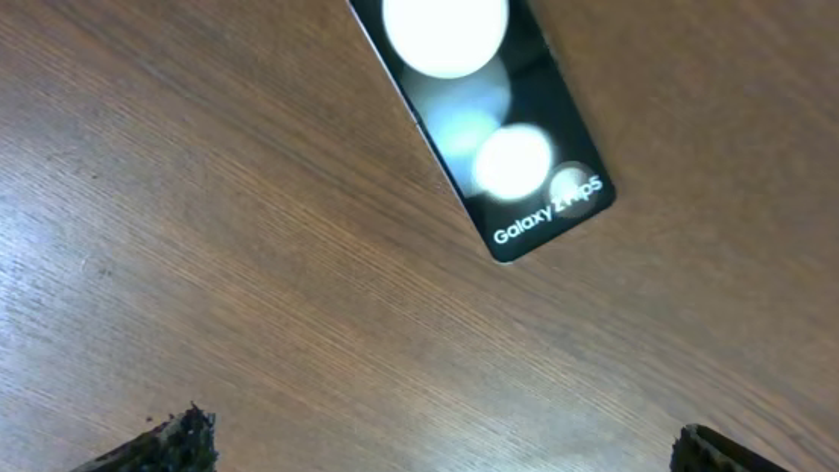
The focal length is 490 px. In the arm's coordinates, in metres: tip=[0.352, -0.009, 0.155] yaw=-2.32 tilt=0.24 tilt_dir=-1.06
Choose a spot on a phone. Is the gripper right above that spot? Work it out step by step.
Phone: pixel (463, 50)
Spot straight below the gripper: (426, 266)
Error right in the image ~ 0.016 m
Error up in the image ~ 0.103 m
Image right, in the arm's axes = (cos(yaw), sin(yaw)) = (cos(-2.32), sin(-2.32)) = (-0.681, -0.732)
Image up, in the arm's axes = (-sin(yaw), cos(yaw)) = (0.732, -0.681)
Move = error right * image right + error up * image up = 0.016 * (-0.681, -0.732) + 0.103 * (0.732, -0.681) = (0.064, -0.082) m
Target = tip + move = (0.352, -0.009) + (0.064, -0.082) = (0.416, -0.091) m
Distance to move = sqrt(0.064**2 + (-0.082)**2) = 0.104 m
Lined up (within 0.02 m)? 0.104 >= 0.02, so no
